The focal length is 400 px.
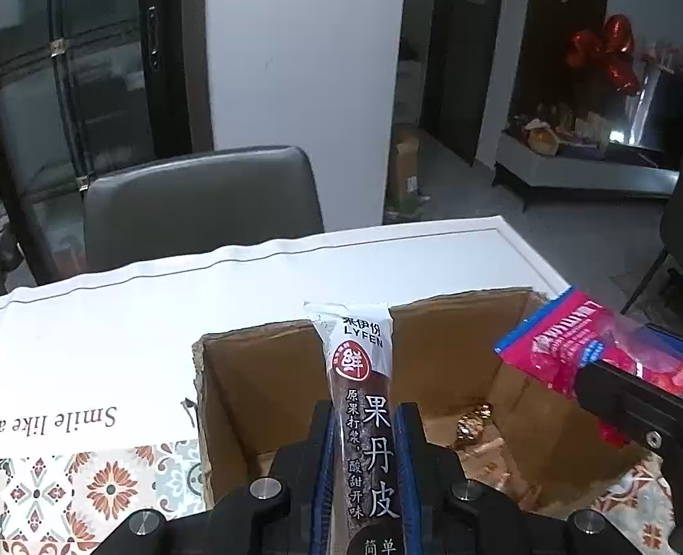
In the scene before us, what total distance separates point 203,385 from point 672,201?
1.628 m

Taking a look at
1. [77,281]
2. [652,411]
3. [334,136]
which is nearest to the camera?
[652,411]

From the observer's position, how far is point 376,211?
1.517 m

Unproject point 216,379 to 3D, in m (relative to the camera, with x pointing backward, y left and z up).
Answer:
(-0.231, 0.077, -0.061)

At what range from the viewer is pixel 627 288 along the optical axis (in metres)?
1.683

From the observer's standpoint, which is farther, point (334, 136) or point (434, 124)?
point (434, 124)

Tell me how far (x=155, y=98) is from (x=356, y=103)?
0.654 metres

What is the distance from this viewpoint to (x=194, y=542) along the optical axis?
6.4cm

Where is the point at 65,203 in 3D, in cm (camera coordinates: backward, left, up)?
(-123.6, 103.8, 30.0)

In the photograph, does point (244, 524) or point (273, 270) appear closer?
point (244, 524)

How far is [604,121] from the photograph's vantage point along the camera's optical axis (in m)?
2.023

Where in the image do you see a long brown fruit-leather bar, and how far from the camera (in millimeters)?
[367,457], 98 millimeters

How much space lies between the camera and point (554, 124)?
2128 mm

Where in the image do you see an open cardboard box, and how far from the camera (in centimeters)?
(240,411), 26.2 centimeters

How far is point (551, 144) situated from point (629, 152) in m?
0.992

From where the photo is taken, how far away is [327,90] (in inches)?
46.34

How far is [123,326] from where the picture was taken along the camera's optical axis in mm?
432

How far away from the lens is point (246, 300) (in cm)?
47.4

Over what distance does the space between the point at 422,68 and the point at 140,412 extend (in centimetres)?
346.2
